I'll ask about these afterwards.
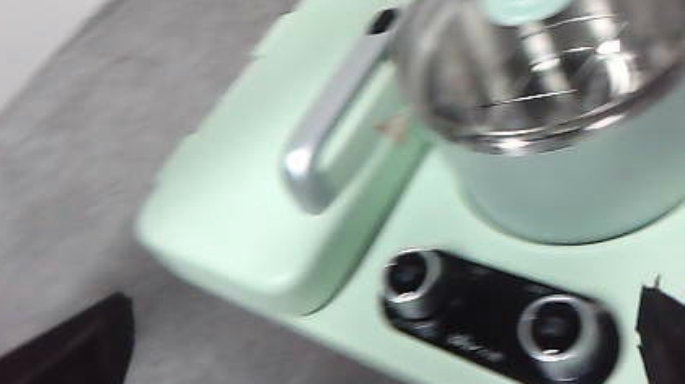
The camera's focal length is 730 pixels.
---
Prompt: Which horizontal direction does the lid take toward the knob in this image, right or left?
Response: left

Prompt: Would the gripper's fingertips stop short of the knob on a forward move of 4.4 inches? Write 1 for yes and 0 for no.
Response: 1

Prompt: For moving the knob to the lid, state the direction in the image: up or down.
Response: up

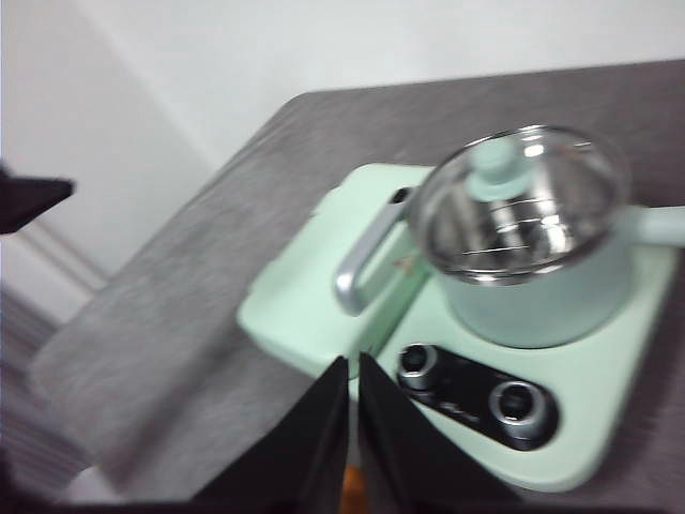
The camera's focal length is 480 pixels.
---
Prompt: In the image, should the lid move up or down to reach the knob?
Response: down

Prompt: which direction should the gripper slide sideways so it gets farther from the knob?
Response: left

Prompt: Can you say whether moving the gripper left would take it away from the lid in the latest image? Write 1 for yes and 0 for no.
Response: 1

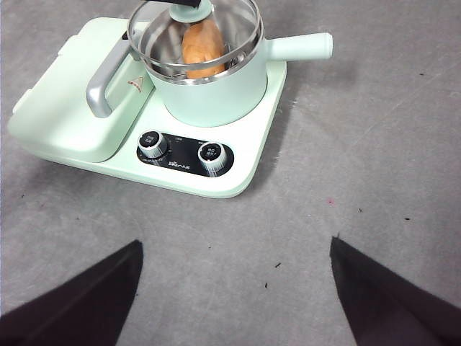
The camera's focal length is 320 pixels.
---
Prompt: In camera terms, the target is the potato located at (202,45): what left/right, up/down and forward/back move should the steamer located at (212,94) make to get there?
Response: 0.5 inches to the left / 2.3 inches up / 0.1 inches forward

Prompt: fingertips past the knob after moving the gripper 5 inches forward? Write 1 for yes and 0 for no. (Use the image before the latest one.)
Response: 0

